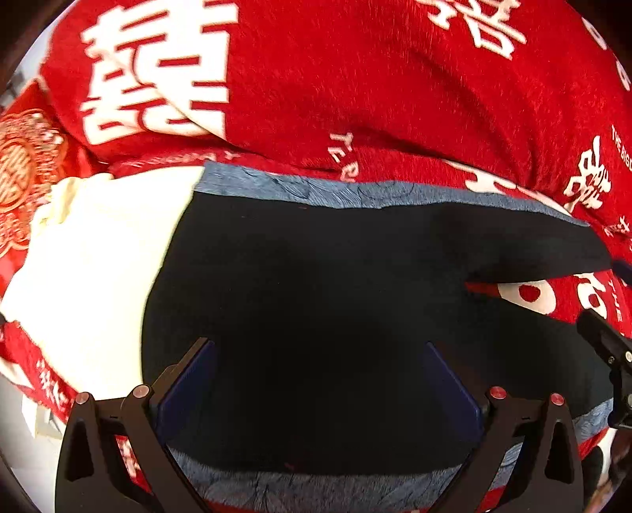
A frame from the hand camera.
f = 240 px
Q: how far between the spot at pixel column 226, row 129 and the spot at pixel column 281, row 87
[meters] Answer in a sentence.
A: The spot at pixel column 226, row 129 and the spot at pixel column 281, row 87 are 0.103 m apart.
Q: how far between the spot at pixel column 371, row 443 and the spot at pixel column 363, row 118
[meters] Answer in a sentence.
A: The spot at pixel column 371, row 443 and the spot at pixel column 363, row 118 are 0.380 m apart.
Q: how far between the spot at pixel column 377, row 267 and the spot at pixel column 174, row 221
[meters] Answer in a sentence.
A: The spot at pixel column 377, row 267 and the spot at pixel column 174, row 221 are 0.242 m apart.
